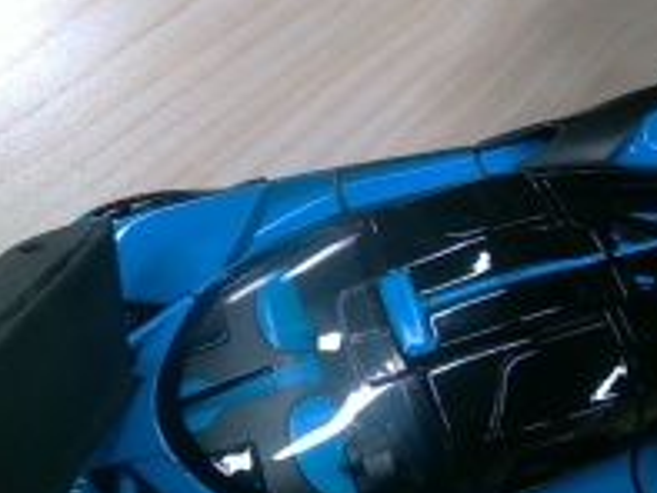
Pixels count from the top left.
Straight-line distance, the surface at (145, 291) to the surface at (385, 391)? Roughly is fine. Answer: Approximately 3 centimetres.
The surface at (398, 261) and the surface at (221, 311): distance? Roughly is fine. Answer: Approximately 2 centimetres.
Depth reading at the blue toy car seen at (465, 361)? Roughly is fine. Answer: Approximately 9 centimetres.
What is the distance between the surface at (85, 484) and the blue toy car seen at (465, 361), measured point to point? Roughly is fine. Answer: Approximately 5 centimetres.
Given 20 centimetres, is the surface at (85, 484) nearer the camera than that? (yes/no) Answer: Yes.
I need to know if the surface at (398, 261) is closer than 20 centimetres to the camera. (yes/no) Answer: Yes.
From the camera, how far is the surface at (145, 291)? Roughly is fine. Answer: Approximately 9 centimetres.
